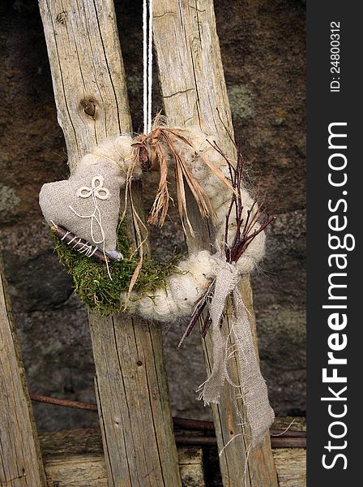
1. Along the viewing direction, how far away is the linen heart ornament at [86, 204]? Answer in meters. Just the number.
1.000
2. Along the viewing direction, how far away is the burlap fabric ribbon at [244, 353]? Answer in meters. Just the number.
1.044
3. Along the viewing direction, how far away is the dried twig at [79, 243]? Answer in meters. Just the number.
1.014
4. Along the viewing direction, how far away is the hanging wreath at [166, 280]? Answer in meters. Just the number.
1.029
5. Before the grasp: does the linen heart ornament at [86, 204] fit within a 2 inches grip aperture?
No.
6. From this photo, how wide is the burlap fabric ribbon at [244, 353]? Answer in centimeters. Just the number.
4.6
